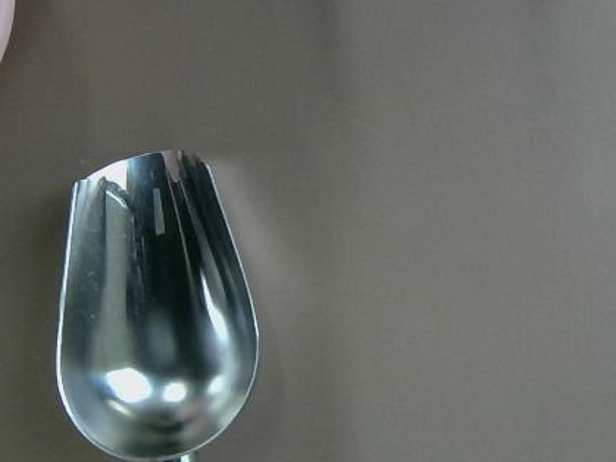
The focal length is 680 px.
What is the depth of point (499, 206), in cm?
35.0
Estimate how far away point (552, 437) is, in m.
0.35
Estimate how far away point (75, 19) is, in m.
0.35
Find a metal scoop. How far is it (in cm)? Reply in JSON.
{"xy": [158, 330], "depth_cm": 33.0}
